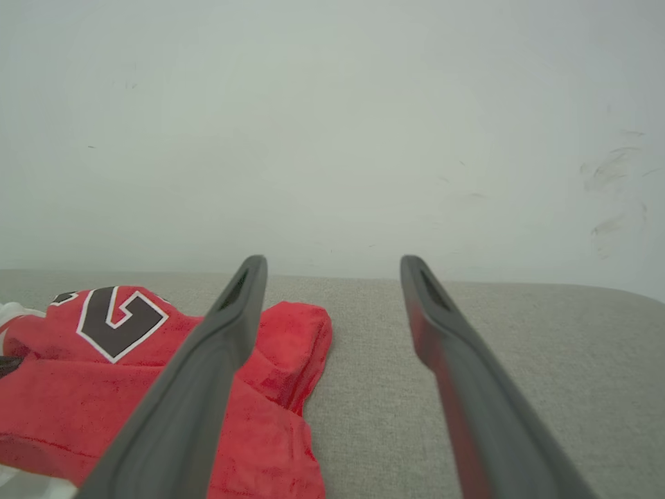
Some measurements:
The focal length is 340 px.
Question: How far is point <52, 56> from me, looking through this camera? Roughly is fine.
Answer: Close to 0.52 meters.

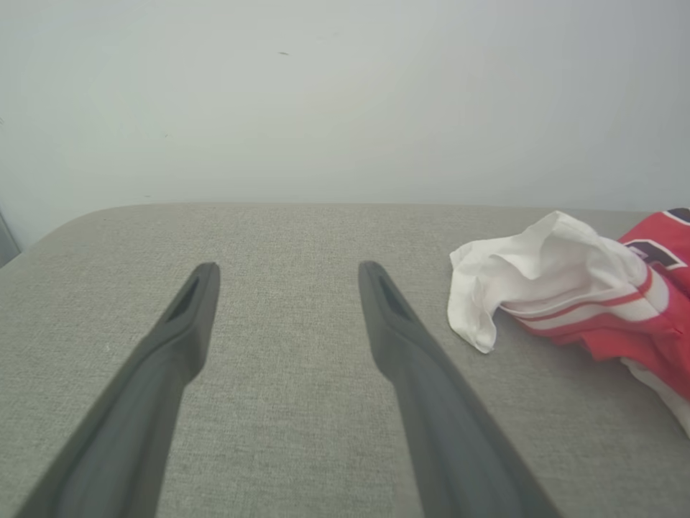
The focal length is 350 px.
Question: How far is point <24, 371> from me, looking through this camera? Roughly is fine.
Answer: Close to 0.21 meters.

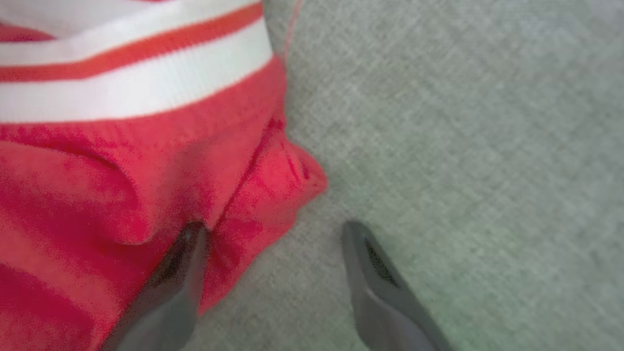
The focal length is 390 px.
Question: How far is point <242, 280> from me, looking through this camera? Roughly is fine.
Answer: Close to 0.09 meters.

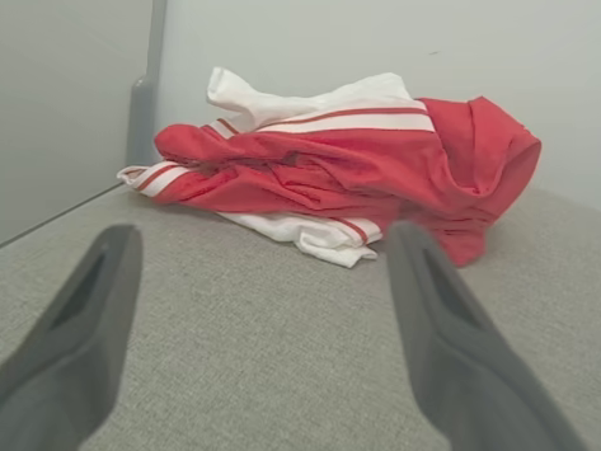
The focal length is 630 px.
Question: How far is point <4, 95> from me, looking through this camera? Roughly is fine.
Answer: Close to 0.70 meters.

